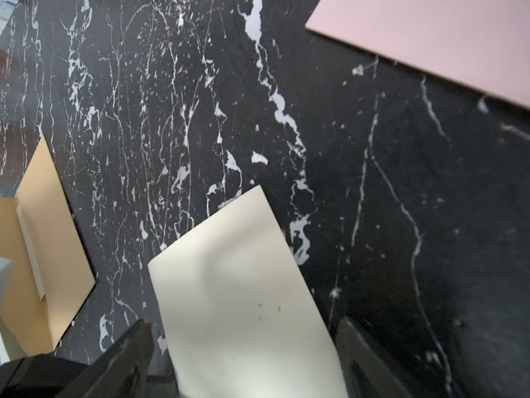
Which direction of camera yaw, left or right, would take the brown envelope at [37, 319] farther from the middle of the image? Answer: right
Where would you grab the brown envelope at [37, 319], its left or right side, to pull it in toward the middle of the image? Answer: right
